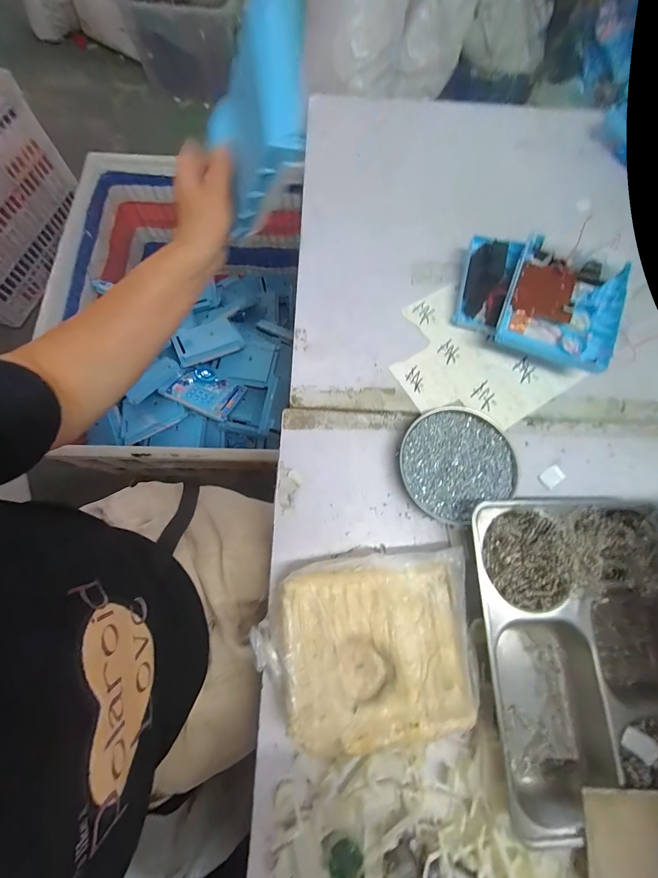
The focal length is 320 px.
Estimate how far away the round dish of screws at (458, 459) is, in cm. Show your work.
Endpoints: (458, 407), (458, 526)
Physical size ≈ 14.3 cm
Size in the image = 526 − 407 = 119 px
Distance = focal length × physical size / size in the image = 320 × 14.3 / 119 = 38.5 cm
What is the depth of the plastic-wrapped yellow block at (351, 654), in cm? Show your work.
Endpoints: (253, 649), (472, 651)
Physical size ≈ 21.8 cm
Size in the image = √((472 − 253)² + (651 − 649)²) = 219 px
Distance = focal length × physical size / size in the image = 320 × 21.8 / 219 = 31.9 cm
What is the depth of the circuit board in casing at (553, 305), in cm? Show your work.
Endpoints: (587, 260), (555, 367)
Physical size ≈ 14.2 cm
Size in the image = √((587 − 555)² + (367 − 260)²) = 112 px
Distance = focal length × physical size / size in the image = 320 × 14.2 / 112 = 40.6 cm
